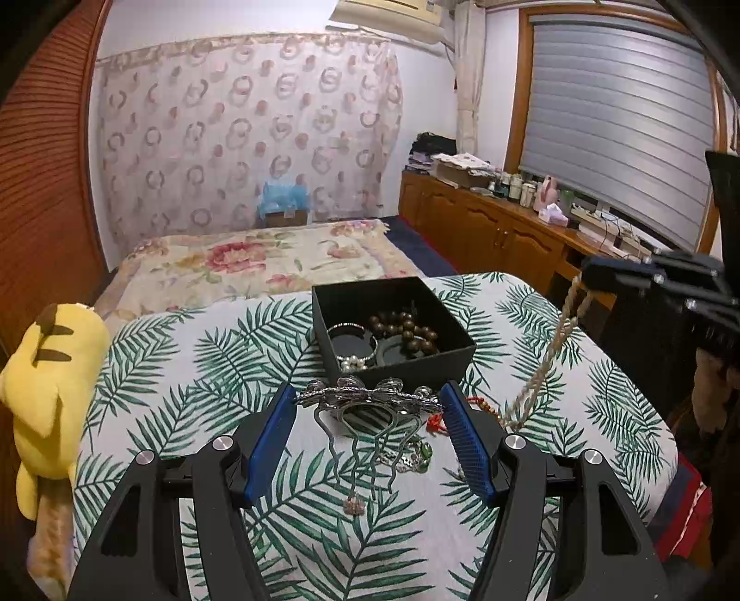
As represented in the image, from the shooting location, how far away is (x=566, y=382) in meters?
0.287

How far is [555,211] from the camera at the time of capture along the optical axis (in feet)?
3.904

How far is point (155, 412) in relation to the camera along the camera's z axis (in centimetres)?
20.3

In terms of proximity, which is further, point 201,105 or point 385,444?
point 201,105

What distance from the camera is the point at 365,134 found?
6.034 ft

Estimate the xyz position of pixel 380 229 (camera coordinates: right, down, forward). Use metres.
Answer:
(0.059, -0.446, 1.453)

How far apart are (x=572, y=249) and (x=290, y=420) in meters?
1.442

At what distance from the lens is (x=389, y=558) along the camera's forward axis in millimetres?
140

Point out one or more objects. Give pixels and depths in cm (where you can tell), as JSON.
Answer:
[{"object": "silver hair comb", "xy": [366, 397], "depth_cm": 11.2}, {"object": "leaf-print tablecloth", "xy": [184, 370], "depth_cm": 25.1}, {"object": "yellow plush toy", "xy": [51, 384]}, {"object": "brown bead bracelet", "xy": [406, 331]}, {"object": "bed", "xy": [259, 263], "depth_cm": 105.1}, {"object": "black box", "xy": [443, 356], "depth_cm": 23.3}]

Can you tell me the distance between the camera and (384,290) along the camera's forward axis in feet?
1.075

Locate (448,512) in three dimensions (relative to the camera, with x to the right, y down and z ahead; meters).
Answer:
(0.060, 0.149, 0.171)

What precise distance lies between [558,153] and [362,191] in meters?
1.500

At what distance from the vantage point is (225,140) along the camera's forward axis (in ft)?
4.888

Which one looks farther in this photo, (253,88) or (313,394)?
(253,88)

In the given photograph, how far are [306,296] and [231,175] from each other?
1830mm

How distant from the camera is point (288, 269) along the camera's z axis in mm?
1033

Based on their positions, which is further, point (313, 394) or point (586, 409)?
point (586, 409)

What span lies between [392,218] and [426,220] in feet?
1.827
